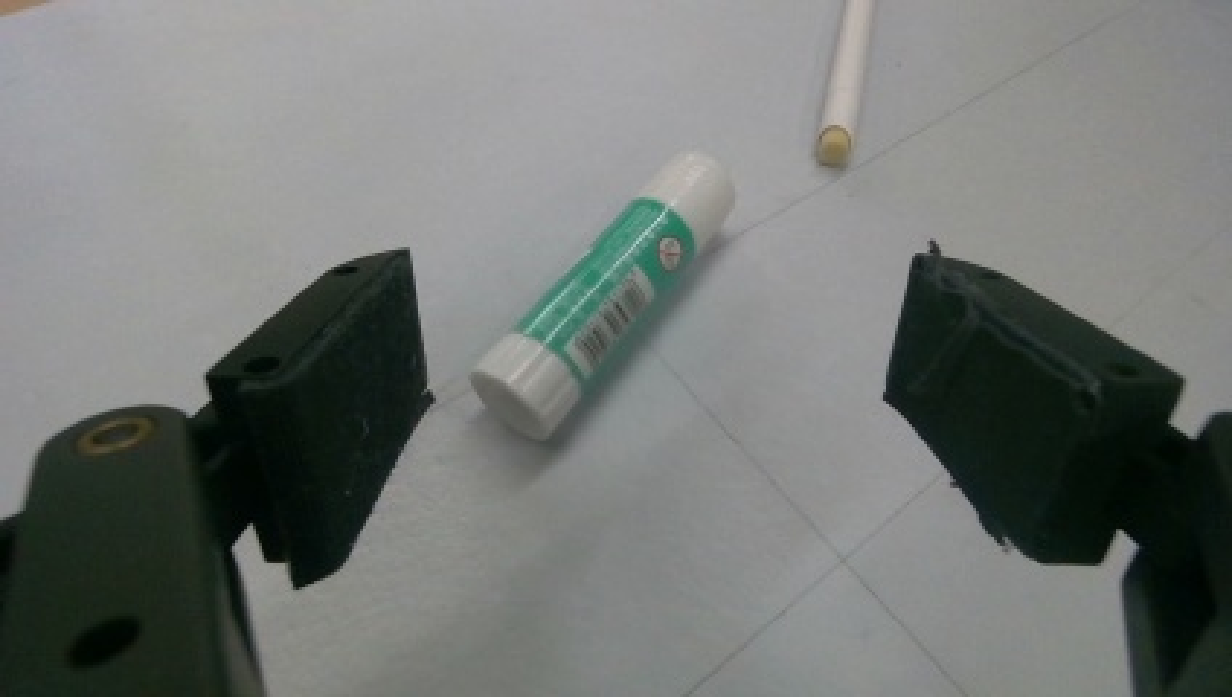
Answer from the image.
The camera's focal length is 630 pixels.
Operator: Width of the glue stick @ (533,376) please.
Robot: About 2.1 centimetres across.
